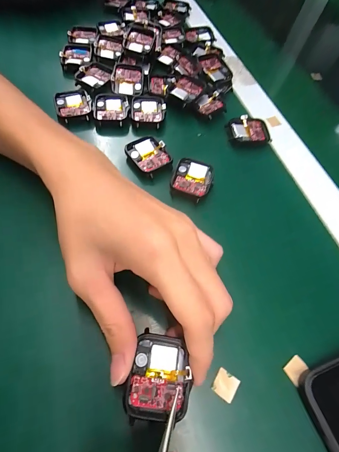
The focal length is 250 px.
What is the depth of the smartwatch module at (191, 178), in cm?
23.7
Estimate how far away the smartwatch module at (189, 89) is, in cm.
28.5
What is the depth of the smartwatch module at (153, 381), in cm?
14.6
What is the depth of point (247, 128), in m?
0.270
